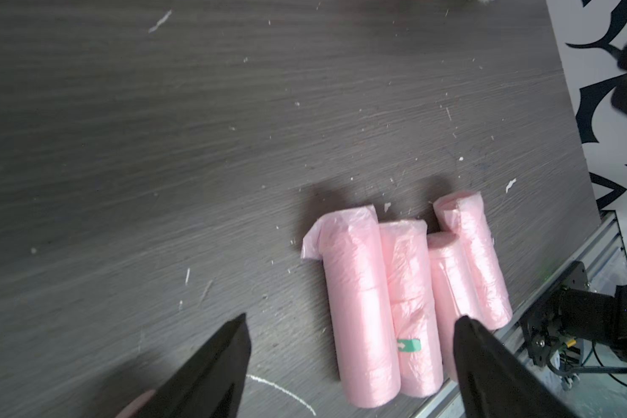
**Would moving the gripper 0.2m in its pointing direction leave it still before the pink roll at (343,240)?**
No.

